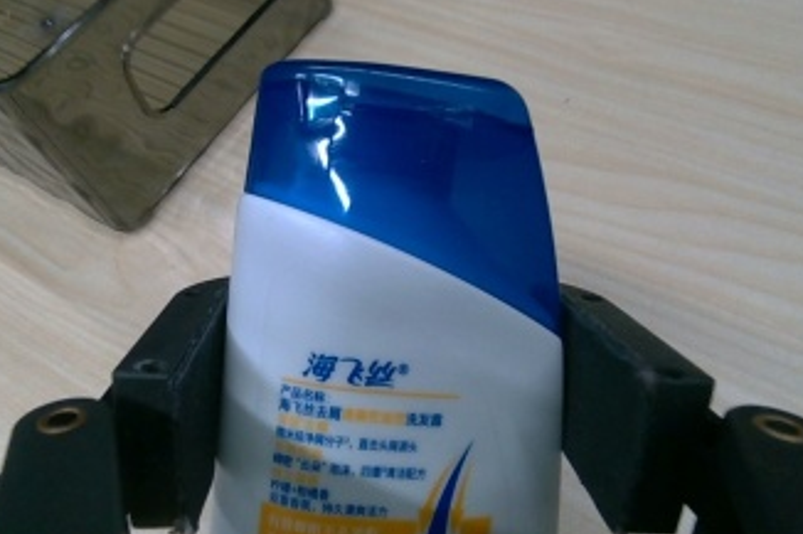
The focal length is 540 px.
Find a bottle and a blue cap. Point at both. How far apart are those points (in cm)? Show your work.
Bottle: at (387, 461), depth ≈ 7.2 cm
Blue cap: at (395, 153), depth ≈ 7.7 cm
Difference in the image plane ≈ 4.3 cm
Depth difference = 7.7 − 7.2 = 0.5 cm
Distance = √(difference in the image plane² + depth difference²) = √(4.3² + 0.5²) = 4.3 cm
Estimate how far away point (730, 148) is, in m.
0.191
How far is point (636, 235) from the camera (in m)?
0.181
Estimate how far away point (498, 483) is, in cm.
7.5
